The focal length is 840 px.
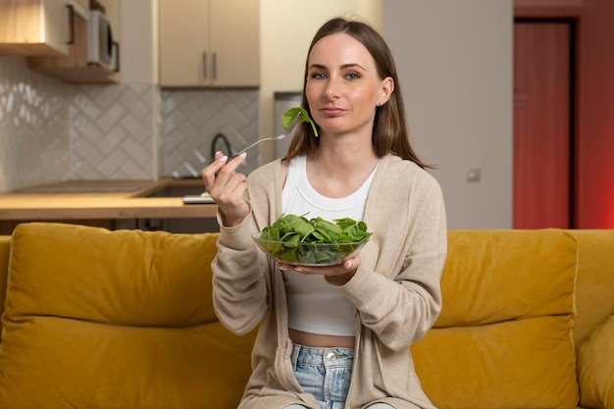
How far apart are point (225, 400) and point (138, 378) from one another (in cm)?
23

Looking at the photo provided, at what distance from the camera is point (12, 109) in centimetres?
435

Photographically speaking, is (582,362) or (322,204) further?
(582,362)

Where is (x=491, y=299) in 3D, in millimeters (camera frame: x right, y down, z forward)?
(481, 247, 2189)

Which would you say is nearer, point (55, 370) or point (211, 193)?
point (211, 193)

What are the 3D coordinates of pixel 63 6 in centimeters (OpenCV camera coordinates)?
(-114, -92, 393)

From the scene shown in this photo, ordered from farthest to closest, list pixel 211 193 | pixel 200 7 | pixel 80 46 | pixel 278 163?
pixel 200 7, pixel 80 46, pixel 278 163, pixel 211 193

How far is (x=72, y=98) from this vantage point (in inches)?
230

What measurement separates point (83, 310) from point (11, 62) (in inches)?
98.3

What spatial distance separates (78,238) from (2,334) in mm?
318

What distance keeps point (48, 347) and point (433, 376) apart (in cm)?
98

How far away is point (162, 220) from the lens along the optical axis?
550 cm

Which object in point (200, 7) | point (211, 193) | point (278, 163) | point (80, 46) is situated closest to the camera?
point (211, 193)

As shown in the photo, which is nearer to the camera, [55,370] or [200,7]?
[55,370]

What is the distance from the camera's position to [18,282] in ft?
7.18

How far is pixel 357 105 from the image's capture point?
1.79m

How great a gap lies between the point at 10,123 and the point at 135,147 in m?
1.60

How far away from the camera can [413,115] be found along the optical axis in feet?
15.7

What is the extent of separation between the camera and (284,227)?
4.93 ft

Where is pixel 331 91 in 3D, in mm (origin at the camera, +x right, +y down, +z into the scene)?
(50, -234, 1747)

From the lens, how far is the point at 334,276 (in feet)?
5.16

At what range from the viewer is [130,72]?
19.0 feet

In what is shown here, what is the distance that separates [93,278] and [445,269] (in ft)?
3.01
